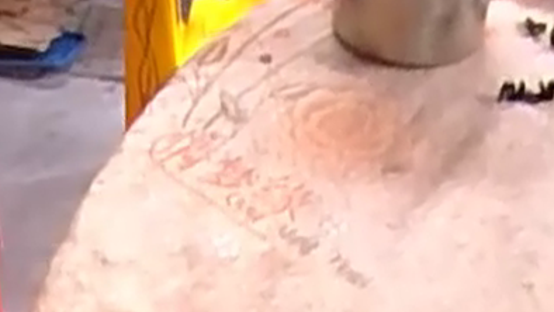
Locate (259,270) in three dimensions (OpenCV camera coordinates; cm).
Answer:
(-0.7, 4.9, 46.0)

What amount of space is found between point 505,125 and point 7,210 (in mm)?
1277

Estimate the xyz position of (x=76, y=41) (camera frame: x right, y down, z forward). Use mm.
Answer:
(-374, -214, 1996)

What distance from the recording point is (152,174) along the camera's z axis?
0.510 meters

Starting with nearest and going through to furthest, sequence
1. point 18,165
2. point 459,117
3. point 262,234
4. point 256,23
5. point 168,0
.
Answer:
point 262,234, point 459,117, point 256,23, point 168,0, point 18,165

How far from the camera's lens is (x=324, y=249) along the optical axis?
1.546ft

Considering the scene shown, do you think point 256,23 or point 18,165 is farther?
point 18,165

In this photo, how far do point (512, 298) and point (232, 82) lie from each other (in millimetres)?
201

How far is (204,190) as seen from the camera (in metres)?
0.502

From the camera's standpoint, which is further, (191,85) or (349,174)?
(191,85)

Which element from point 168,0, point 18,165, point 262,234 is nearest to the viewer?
point 262,234

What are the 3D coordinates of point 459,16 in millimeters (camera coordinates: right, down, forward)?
(103, -79, 607)

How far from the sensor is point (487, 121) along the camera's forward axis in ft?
1.857

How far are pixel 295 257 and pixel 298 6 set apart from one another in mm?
236

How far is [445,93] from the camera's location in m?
0.591

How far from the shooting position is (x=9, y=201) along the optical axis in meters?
1.719

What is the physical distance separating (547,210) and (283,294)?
13.8 cm

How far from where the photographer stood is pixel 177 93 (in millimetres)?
569

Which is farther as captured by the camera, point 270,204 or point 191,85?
point 191,85

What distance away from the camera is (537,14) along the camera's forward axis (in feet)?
2.173

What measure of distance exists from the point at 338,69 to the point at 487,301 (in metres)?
0.194

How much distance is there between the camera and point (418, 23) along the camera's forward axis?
0.607 metres

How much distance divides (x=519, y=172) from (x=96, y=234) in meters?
0.207
